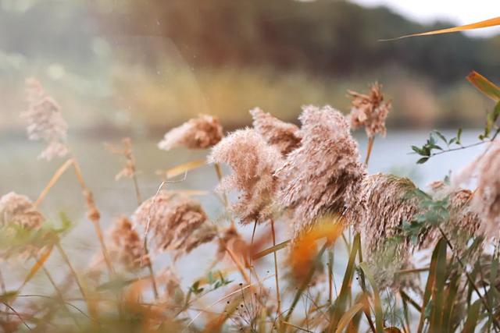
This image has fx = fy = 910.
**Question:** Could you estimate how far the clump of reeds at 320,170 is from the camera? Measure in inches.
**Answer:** Roughly 60.9 inches

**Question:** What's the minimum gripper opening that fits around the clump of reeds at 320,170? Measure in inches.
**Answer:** Roughly 5.5 inches

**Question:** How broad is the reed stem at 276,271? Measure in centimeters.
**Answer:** Roughly 0.6 centimeters

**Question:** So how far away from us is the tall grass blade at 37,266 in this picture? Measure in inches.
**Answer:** Roughly 72.7 inches

